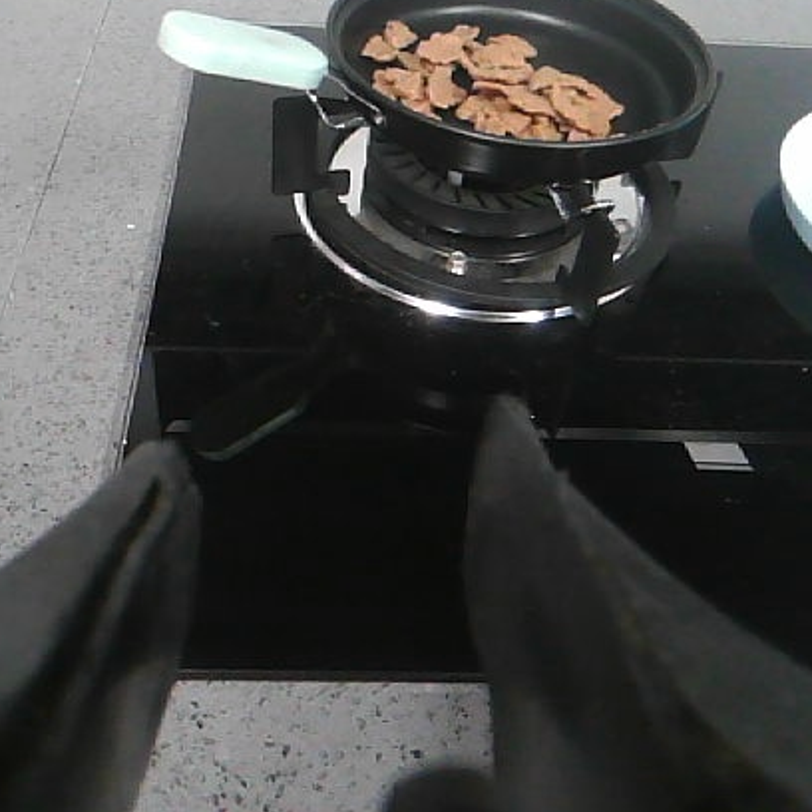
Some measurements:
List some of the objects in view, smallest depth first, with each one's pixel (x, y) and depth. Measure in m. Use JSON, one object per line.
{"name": "brown food piece", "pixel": [542, 128], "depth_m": 0.402}
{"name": "brown food piece", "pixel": [578, 110], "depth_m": 0.415}
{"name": "brown food piece", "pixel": [442, 92], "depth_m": 0.418}
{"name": "brown food piece", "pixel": [401, 84], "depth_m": 0.418}
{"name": "brown food piece", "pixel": [518, 74], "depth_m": 0.427}
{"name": "brown food piece", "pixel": [548, 76], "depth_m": 0.432}
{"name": "brown food piece", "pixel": [486, 54], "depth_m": 0.438}
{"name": "brown food piece", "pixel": [440, 46], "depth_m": 0.438}
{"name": "brown food piece", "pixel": [377, 48], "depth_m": 0.443}
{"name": "brown food piece", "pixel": [397, 34], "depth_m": 0.451}
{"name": "brown food piece", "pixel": [518, 46], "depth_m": 0.454}

